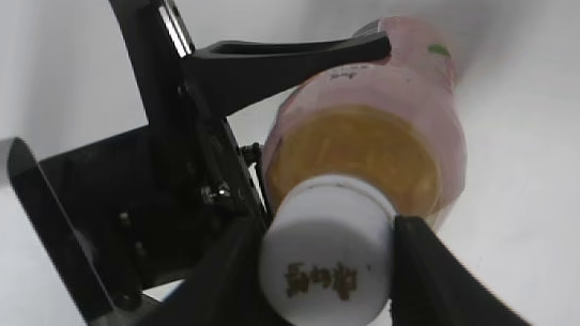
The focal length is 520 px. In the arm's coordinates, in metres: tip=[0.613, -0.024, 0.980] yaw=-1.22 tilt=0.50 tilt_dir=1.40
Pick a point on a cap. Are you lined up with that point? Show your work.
Cap: pixel (326, 267)
Spot straight below the gripper: (329, 253)
Error right in the image ≈ 0.005 m
Error up in the image ≈ 0.003 m
Image right, in the arm's axes = (cos(yaw), sin(yaw)) = (cos(-1.22), sin(-1.22)) = (0.344, -0.939)
Image up, in the arm's axes = (-sin(yaw), cos(yaw)) = (0.939, 0.344)
Move = error right × image right + error up × image up = 0.005 × (0.344, -0.939) + 0.003 × (0.939, 0.344) = (0.005, -0.004) m
Target = tip + move = (0.613, -0.024) + (0.005, -0.004) = (0.618, -0.028) m
Length of the move = √(0.005² + (-0.004)²) = 0.006 m
Lined up (within 0.02 m)? 0.006 < 0.02, so yes
